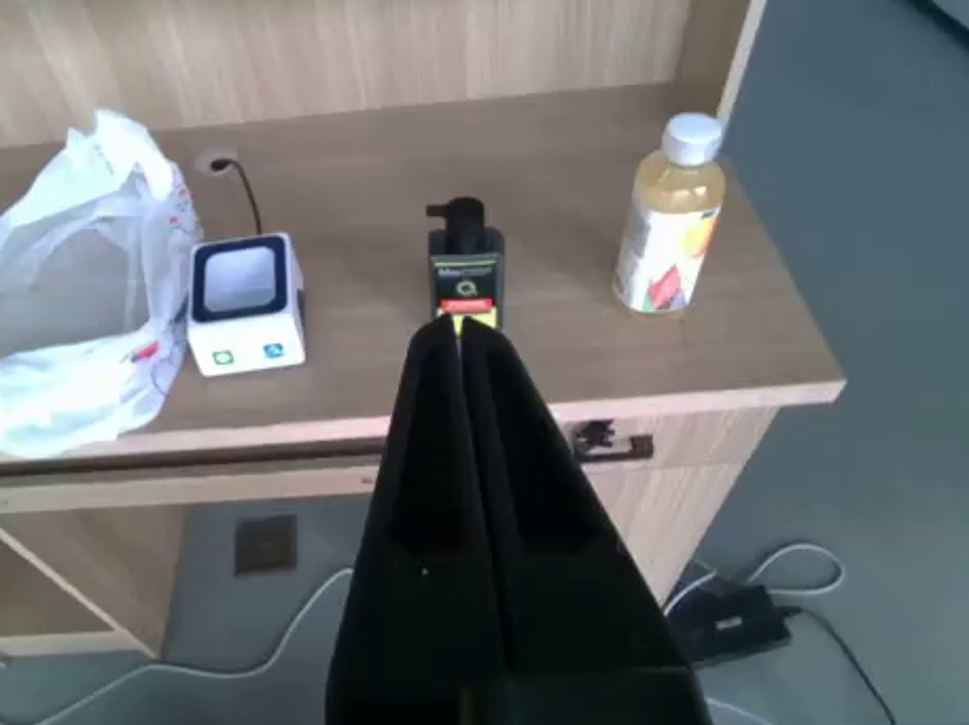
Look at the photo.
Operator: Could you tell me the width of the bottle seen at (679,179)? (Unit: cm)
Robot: about 5.9 centimetres
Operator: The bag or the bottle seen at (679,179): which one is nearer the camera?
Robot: the bottle
